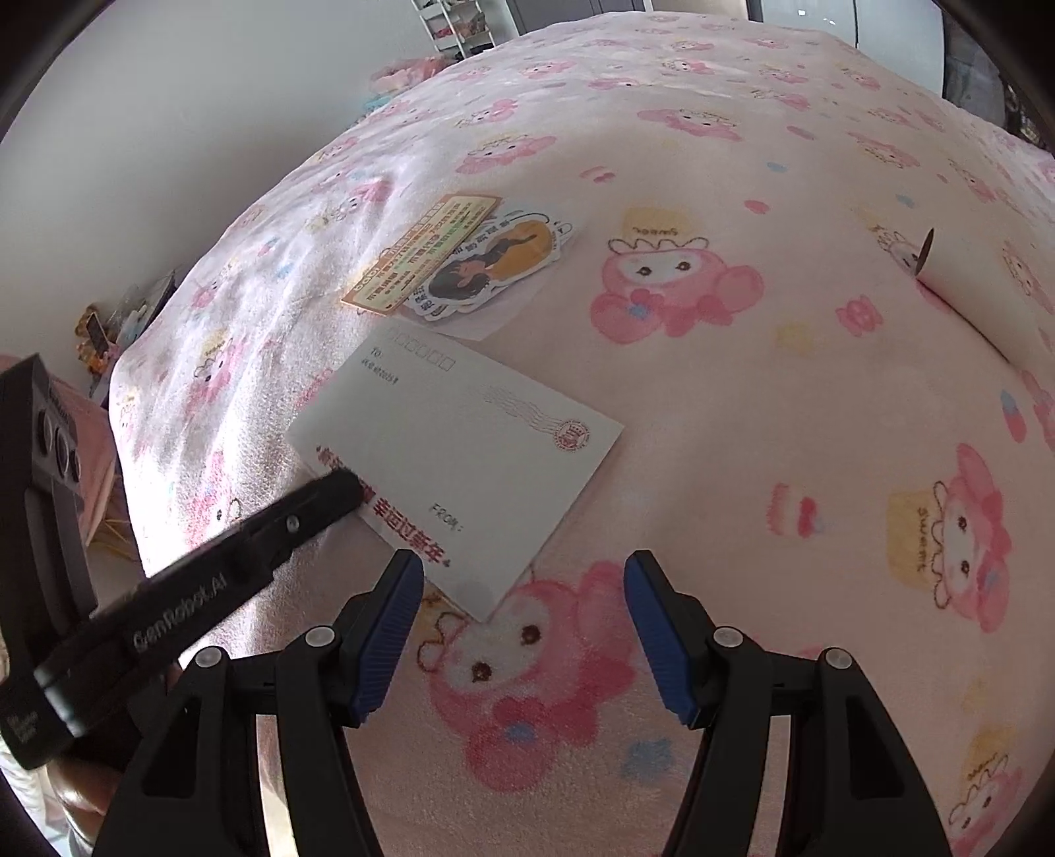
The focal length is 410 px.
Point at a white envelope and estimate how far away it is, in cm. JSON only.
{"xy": [462, 447], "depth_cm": 16.0}
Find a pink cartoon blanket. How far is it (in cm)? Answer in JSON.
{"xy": [726, 164], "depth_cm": 20.4}
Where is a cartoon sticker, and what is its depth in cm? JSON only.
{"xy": [488, 263], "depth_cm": 20.1}
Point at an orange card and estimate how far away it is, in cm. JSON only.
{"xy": [429, 250], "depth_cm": 22.0}
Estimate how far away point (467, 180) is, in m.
0.259
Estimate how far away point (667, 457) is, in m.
0.141
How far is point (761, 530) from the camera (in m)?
0.122
